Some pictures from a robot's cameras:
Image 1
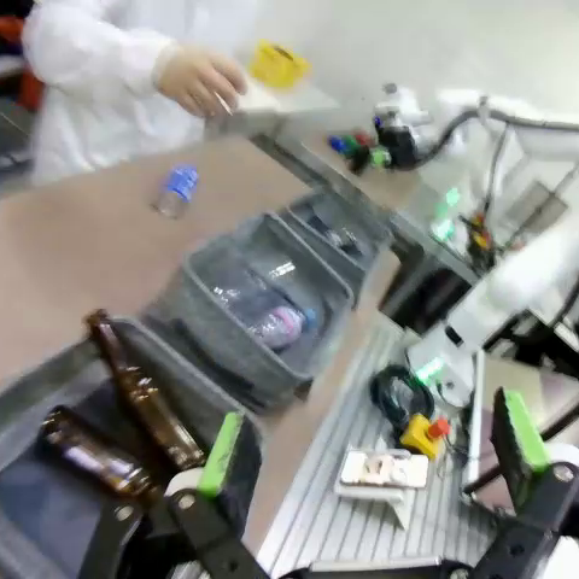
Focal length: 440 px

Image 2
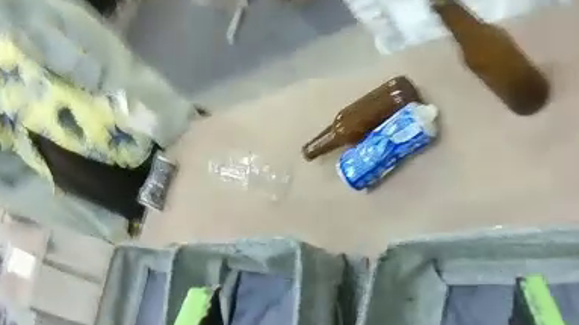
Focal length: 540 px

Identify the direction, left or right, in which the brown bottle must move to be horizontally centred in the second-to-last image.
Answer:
right
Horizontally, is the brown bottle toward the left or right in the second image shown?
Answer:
right
